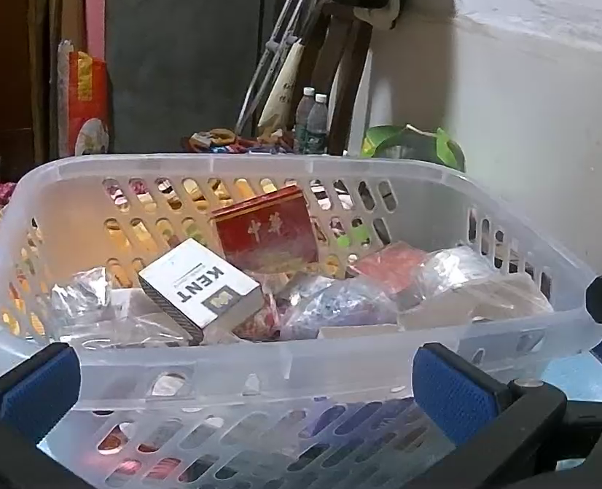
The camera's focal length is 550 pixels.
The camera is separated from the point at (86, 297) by 26.6 cm.
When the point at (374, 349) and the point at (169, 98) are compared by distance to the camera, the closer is the point at (374, 349).
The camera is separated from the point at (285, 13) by 182.1 cm.
